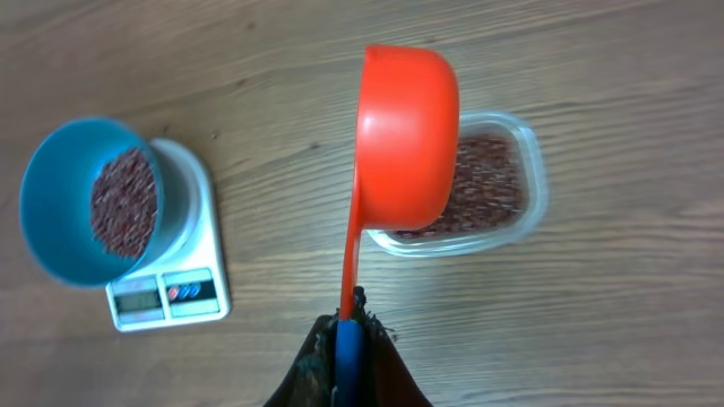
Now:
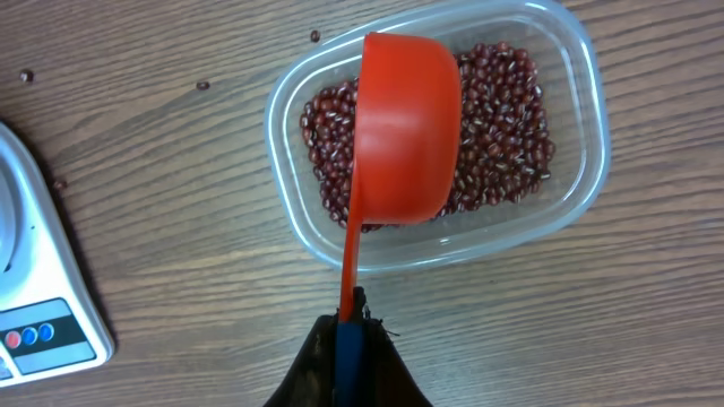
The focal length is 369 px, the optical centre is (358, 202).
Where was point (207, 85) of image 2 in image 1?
[317, 146]
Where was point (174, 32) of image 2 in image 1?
[302, 115]
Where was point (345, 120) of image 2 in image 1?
hidden
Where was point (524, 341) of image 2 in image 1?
[511, 334]
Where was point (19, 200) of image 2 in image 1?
[199, 203]
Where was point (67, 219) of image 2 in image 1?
[219, 220]
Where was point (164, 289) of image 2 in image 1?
[269, 272]
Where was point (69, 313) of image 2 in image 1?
[210, 278]
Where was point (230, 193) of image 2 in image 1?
[321, 212]
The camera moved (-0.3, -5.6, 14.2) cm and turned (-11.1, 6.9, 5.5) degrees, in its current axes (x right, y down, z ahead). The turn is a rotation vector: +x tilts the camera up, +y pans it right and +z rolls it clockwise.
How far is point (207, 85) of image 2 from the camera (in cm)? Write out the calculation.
In image 1: (317, 146)
Lens distortion: small
Corrected for the turn = (317, 146) rotated by (11.1, -6.9, -5.5) degrees = (259, 74)
Parallax in x = 259 - 207 = 52 px
Pixels from centre = 259 - 358 = -99 px
Depth = (focal length · move right - pixels from centre · move ahead) / parallax = (369 · (-0.3) - (-99) · 14.2) / 52 = (-110.7 - (-1405.8)) / 52 = 1295.1 / 52 = 24.9 cm
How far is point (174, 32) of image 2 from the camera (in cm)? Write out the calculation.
In image 1: (302, 115)
Lens distortion: small
Corrected for the turn = (302, 115) rotated by (11.1, -6.9, -5.5) degrees = (237, 40)
Parallax in x = 237 - 174 = 63 px
Pixels from centre = 237 - 358 = -121 px
Depth = (focal length · move right - pixels from centre · move ahead) / parallax = (369 · (-0.3) - (-121) · 14.2) / 63 = (-110.7 - (-1718.2)) / 63 = 1607.5 / 63 = 25.5 cm
